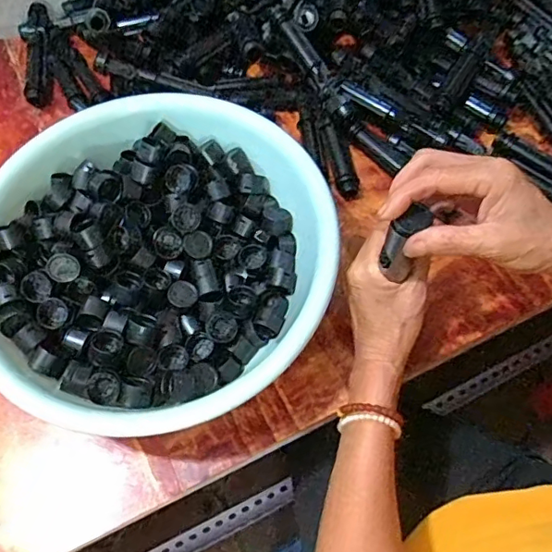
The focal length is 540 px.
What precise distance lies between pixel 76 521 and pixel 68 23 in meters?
0.58

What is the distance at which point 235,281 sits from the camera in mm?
489

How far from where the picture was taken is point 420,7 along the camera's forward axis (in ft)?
1.92

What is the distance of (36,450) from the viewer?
452mm

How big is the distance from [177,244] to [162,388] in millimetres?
128

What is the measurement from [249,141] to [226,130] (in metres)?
0.03

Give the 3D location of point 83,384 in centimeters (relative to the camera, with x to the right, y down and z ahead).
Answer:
(-14.8, 8.3, 40.9)

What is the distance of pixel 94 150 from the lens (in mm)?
503

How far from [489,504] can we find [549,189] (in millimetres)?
300

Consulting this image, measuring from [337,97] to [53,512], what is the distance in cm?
46.3

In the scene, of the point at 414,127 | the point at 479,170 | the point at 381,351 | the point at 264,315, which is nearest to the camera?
the point at 479,170

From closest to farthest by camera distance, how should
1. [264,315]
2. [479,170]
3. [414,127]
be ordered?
1. [479,170]
2. [264,315]
3. [414,127]

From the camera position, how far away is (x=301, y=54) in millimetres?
562

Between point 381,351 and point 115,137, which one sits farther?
point 115,137

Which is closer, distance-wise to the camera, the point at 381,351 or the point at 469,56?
the point at 381,351

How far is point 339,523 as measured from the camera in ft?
1.23

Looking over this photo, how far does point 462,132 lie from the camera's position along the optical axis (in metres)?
0.56

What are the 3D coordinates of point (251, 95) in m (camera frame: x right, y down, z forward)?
(-0.027, -0.202, 0.599)

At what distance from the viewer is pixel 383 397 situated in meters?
0.41

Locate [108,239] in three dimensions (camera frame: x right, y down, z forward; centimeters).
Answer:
(-14.3, -3.1, 45.5)

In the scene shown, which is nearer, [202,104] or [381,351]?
[381,351]

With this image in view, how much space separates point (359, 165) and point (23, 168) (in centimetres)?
32.8

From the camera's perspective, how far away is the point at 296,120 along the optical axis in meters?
0.59
